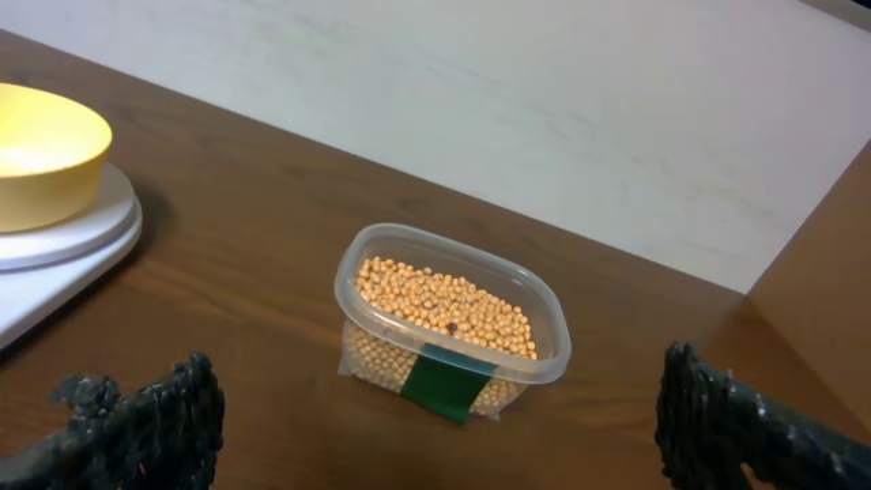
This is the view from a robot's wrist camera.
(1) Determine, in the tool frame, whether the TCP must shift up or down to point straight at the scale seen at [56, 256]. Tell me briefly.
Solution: The gripper should go down.
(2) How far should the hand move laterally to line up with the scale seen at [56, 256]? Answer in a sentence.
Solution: Measured left/right from the fingertips, the scale seen at [56, 256] sits 22.3 centimetres left.
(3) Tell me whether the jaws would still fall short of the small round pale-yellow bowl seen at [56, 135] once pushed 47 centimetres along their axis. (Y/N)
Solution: N
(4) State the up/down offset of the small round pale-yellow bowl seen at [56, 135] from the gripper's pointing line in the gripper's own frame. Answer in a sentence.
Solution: The tool-frame vertical offset from the gripper line to the small round pale-yellow bowl seen at [56, 135] comes out to 1.4 centimetres up.
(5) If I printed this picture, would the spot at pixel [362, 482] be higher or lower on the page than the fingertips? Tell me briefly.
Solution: In the picture, the spot at pixel [362, 482] appears lower than the fingertips.
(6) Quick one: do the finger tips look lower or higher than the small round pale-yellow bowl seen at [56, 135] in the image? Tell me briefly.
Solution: The finger tips are lower in the image.
